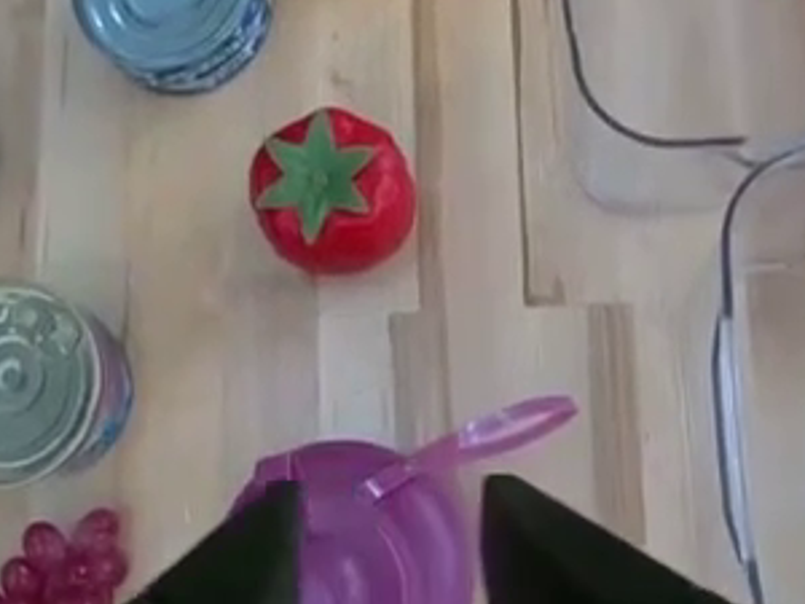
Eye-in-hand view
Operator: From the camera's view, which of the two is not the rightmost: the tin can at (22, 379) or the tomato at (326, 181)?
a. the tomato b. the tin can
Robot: b
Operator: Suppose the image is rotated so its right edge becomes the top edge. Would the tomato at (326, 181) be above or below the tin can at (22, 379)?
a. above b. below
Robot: a
